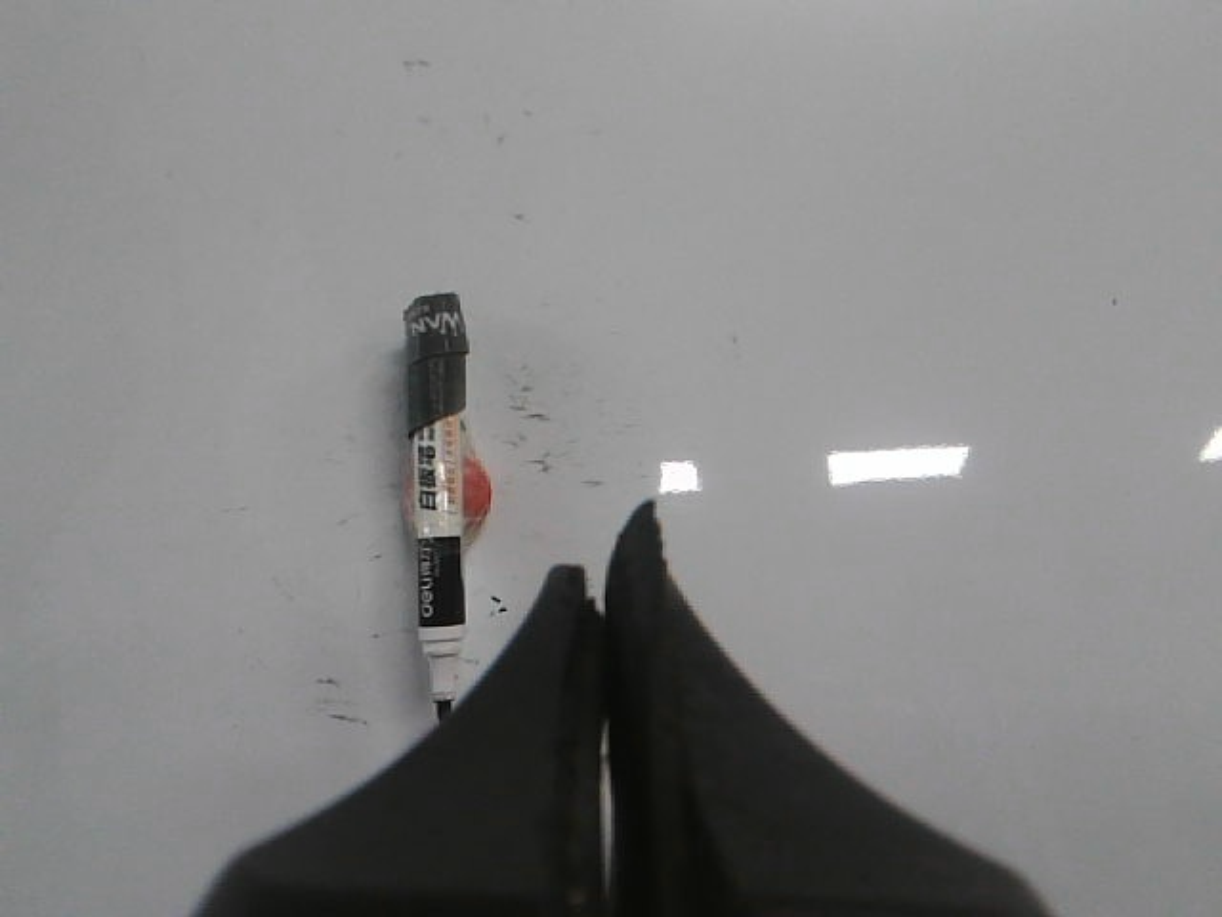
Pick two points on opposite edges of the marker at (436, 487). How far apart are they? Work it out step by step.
Physical size: about 13.2 cm
Edges: (436, 295), (436, 705)
Size in pixels = 705 - 295 = 410 px
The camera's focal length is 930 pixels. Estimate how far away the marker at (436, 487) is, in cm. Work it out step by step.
Distance from the camera = focal length * physical size / size in pixels = 930 * 13.2 / 410 = 29.9 cm
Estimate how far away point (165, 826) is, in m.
0.305
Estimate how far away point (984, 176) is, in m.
0.354
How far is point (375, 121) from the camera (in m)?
0.348
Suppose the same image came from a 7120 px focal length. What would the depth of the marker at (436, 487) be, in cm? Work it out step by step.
Distance from the camera = focal length * physical size / size in pixels = 7120 * 13.2 / 410 = 229.2 cm
